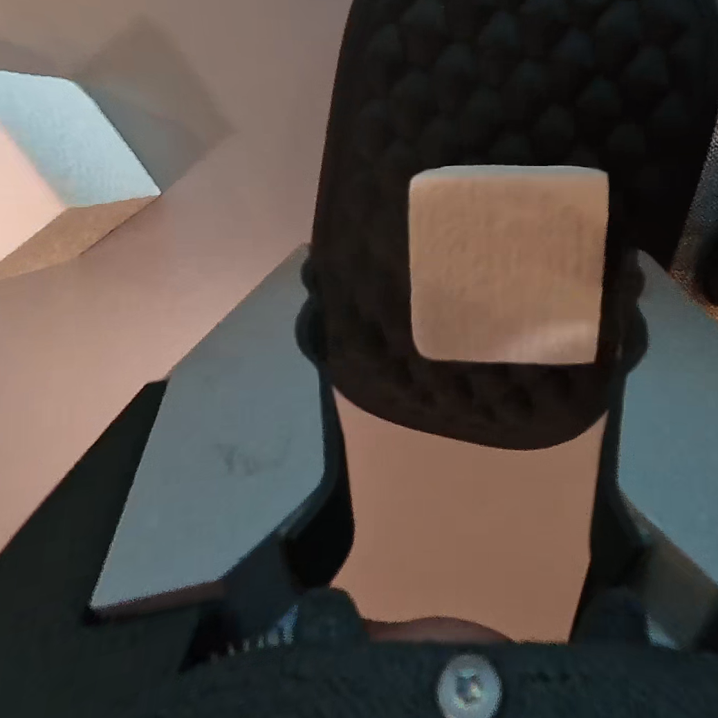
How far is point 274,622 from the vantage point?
7.6 centimetres

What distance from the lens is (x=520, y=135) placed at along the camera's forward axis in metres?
0.168

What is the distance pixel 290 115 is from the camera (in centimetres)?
20.6

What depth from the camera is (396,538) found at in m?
0.262

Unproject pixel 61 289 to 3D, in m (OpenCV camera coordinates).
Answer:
(-0.116, -0.031, 0.258)

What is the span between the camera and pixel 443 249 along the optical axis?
13.6 centimetres

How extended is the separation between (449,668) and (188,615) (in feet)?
0.096

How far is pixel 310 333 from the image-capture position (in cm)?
10.8

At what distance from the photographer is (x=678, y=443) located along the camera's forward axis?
0.238 ft

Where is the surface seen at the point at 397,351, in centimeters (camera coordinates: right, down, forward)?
(1.7, -0.4, 20.9)

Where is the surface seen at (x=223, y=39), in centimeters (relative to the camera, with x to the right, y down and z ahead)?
(-4.6, -11.5, 20.2)

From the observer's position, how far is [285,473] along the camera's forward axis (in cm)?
8.0

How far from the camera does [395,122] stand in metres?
0.178
